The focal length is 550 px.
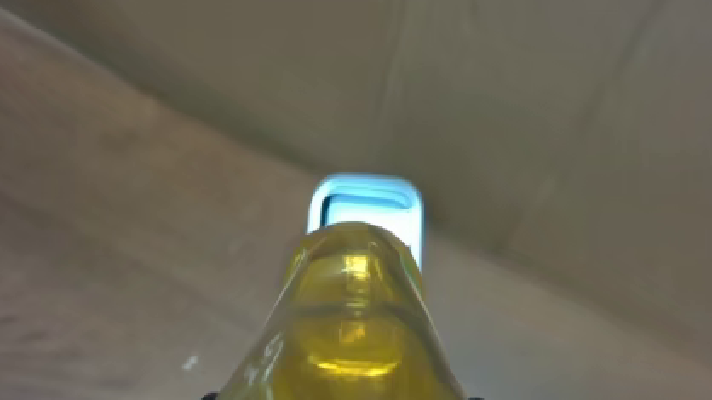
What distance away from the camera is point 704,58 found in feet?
1.031

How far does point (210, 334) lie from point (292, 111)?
21.4 cm

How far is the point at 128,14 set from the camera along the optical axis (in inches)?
21.38

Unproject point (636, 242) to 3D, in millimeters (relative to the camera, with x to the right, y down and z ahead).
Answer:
(223, 34, 433)

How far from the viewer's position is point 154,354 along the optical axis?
43.7 centimetres

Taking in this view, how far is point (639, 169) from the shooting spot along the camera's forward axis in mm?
387

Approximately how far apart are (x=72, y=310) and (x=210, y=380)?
0.131 meters

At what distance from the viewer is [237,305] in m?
0.470

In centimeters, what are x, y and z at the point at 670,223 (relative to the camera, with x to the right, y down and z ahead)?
(23.5, 1.8, 40.7)

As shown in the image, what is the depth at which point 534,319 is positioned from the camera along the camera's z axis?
49.3cm

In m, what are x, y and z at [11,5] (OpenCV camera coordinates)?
(-0.386, -0.217, 0.627)

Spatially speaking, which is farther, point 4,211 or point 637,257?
point 4,211

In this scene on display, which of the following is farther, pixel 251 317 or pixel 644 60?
pixel 251 317

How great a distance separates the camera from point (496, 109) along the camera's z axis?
0.409m

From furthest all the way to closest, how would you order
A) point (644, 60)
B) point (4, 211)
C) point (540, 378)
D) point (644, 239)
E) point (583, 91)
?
point (4, 211)
point (540, 378)
point (644, 239)
point (583, 91)
point (644, 60)

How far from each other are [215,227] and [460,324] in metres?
0.241

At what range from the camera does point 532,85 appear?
1.248 ft

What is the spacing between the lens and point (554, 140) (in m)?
0.403

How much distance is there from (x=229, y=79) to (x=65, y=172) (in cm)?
18.1

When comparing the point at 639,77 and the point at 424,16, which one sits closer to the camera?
the point at 639,77

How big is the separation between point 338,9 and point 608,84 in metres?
0.198

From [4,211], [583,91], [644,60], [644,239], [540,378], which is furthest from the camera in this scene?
[4,211]

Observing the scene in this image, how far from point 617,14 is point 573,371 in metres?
0.297
